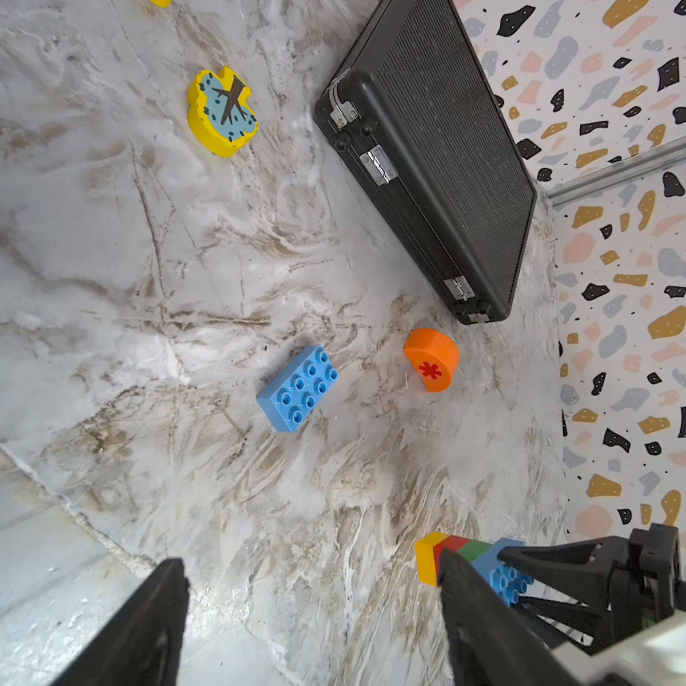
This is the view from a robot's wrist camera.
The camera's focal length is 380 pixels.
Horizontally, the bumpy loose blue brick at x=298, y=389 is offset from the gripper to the left.
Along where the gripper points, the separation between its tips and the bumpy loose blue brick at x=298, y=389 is 18 cm.
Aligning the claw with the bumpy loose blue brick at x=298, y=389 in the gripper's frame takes 1 cm to the left and 6 cm down.
